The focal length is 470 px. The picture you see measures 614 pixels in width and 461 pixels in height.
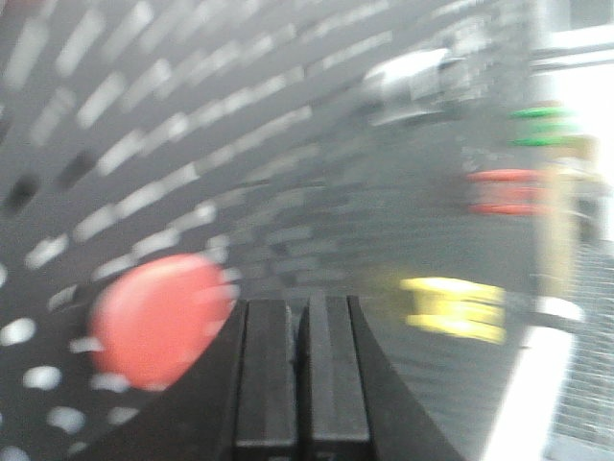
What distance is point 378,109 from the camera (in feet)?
0.968

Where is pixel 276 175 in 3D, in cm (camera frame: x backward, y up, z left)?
(-22.3, 1.6, 1.0)

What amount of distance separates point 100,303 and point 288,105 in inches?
4.89

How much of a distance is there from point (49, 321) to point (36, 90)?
69 millimetres

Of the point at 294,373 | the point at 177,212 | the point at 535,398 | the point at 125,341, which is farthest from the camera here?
the point at 535,398

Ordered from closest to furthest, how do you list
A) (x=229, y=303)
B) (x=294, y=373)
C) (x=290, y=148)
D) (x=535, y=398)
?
(x=294, y=373) → (x=229, y=303) → (x=290, y=148) → (x=535, y=398)

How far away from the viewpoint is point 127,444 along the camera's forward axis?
0.203ft

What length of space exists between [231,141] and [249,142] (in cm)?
1.1

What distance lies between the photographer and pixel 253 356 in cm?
8.6

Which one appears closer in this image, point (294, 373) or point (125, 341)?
point (294, 373)

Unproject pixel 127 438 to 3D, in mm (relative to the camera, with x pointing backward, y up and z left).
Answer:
(-63, -30, 22)

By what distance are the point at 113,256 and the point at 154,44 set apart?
7.6 cm

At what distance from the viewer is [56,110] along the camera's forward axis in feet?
0.470

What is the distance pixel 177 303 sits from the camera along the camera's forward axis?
162mm

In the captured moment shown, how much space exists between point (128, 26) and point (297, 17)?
0.315ft

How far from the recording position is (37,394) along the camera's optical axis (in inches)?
5.63

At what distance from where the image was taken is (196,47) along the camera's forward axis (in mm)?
182

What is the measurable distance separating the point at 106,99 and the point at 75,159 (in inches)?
0.90

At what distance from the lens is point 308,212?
0.247 metres

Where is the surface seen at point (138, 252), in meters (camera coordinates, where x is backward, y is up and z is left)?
(-0.168, -0.015, 0.056)

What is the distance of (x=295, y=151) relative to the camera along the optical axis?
23.4 centimetres

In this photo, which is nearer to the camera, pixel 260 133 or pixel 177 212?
pixel 177 212

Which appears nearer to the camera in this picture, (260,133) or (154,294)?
(154,294)
